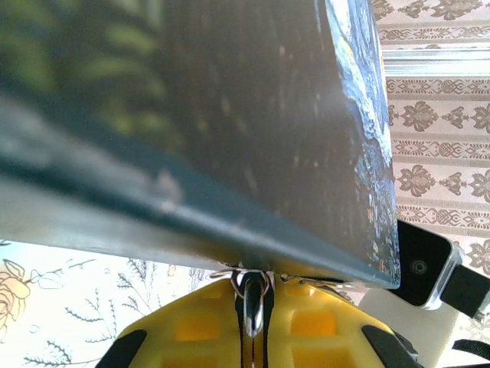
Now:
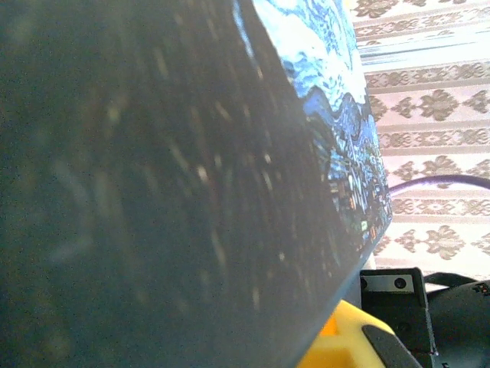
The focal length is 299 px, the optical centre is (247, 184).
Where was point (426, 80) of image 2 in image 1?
[411, 90]
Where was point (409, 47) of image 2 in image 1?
[398, 57]
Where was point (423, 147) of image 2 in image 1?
[402, 155]
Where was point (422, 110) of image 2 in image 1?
[404, 119]
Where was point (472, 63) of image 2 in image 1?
[454, 79]
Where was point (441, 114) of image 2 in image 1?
[421, 125]
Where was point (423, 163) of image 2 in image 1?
[401, 171]
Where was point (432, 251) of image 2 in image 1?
hidden
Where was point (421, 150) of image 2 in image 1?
[400, 158]
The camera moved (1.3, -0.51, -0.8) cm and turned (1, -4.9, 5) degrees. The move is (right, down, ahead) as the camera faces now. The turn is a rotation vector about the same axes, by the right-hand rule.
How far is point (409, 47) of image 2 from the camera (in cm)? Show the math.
Match in image 1: (398, 57)
Lens distortion: small
Corrected for the turn = (398, 57) rotated by (-1, 4.9, -5) degrees = (418, 43)
Shift in x = 418 − 409 = 9 px, too small to triangulate
Depth by eye ≈ 62.7 cm
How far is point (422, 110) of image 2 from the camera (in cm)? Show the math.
Match in image 1: (404, 119)
Lens distortion: small
Corrected for the turn = (404, 119) rotated by (-1, 4.9, -5) degrees = (431, 106)
Shift in x = 431 − 422 = 9 px, too small to triangulate
Depth by eye ≈ 62.9 cm
